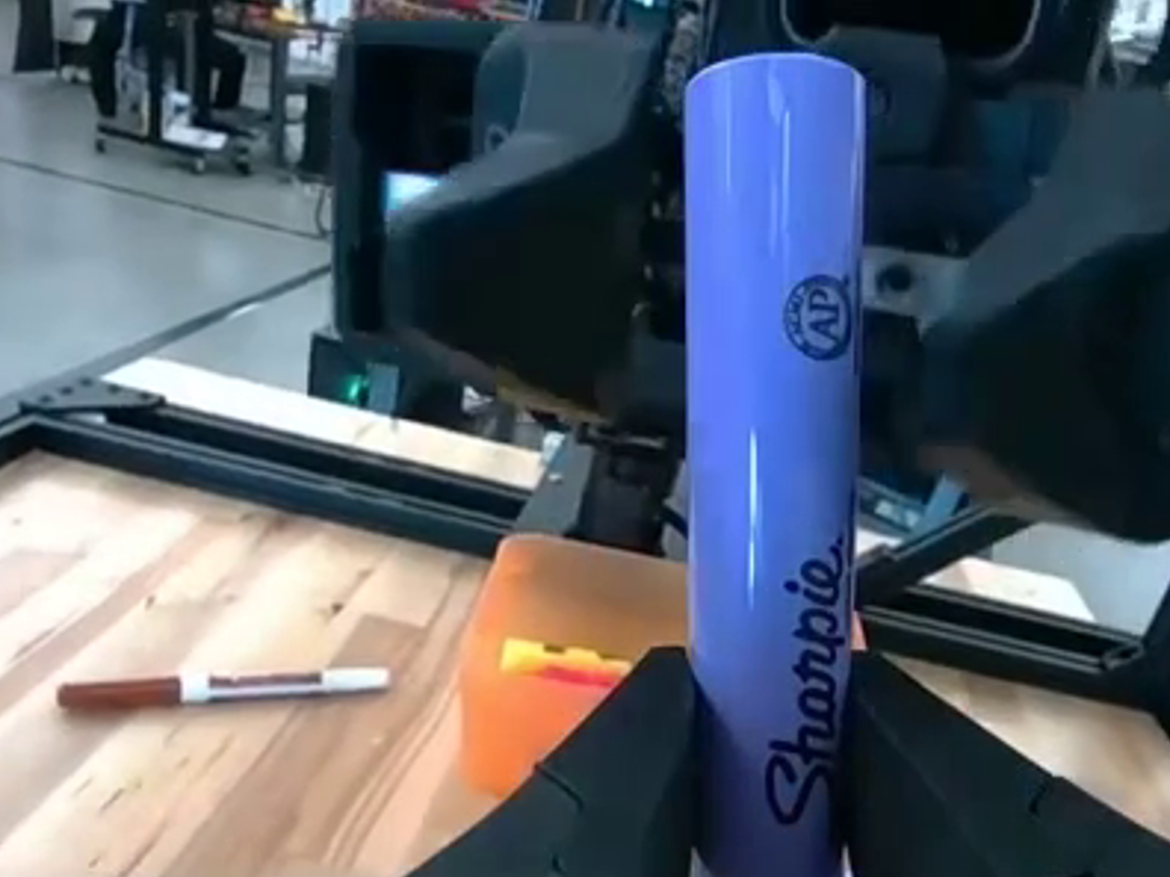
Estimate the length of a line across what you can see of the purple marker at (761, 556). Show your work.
Physical size: about 1.6 cm
Opposite edges: (689, 556), (852, 556)
Size in pixels = 852 - 689 = 163 px
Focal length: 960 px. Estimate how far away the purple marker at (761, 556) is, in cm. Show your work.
Distance = focal length * physical size / size in pixels = 960 * 1.6 / 163 = 9.4 cm
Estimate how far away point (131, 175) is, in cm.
477.7
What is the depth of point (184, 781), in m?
0.383
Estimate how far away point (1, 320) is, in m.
2.942
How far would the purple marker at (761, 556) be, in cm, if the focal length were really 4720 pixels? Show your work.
Distance = focal length * physical size / size in pixels = 4720 * 1.6 / 163 = 46.3 cm
